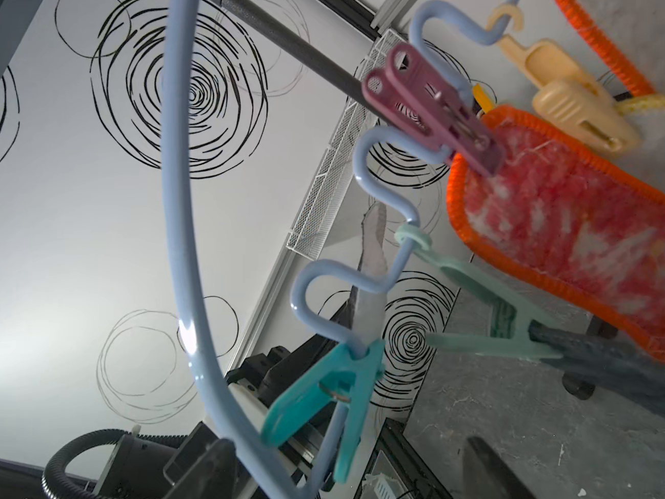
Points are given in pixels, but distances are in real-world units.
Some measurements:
Distance (the spot at pixel (201,87), the spot at pixel (146,33))	123 mm
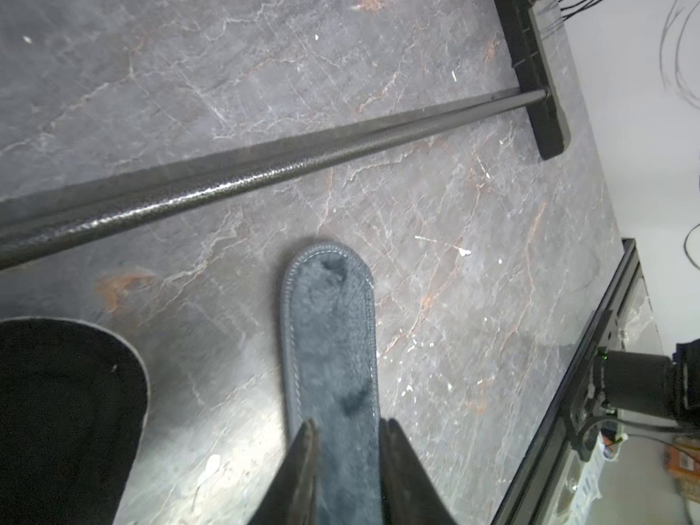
Distance (the grey-blue insole located at (332,345), the black insole located at (30,408))	121 mm
